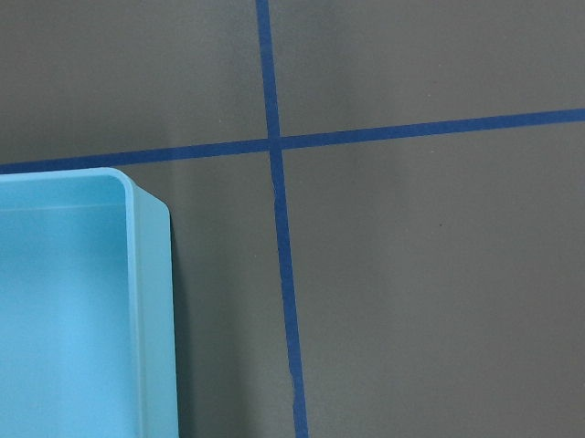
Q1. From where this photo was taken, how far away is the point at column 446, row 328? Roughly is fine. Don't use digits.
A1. thirty-four centimetres

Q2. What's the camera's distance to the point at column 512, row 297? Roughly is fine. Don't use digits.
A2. thirty-four centimetres

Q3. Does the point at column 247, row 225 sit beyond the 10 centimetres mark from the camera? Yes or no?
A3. yes

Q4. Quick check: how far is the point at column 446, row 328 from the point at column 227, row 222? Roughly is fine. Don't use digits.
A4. twenty centimetres

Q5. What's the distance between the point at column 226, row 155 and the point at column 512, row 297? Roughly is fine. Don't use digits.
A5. twenty-six centimetres

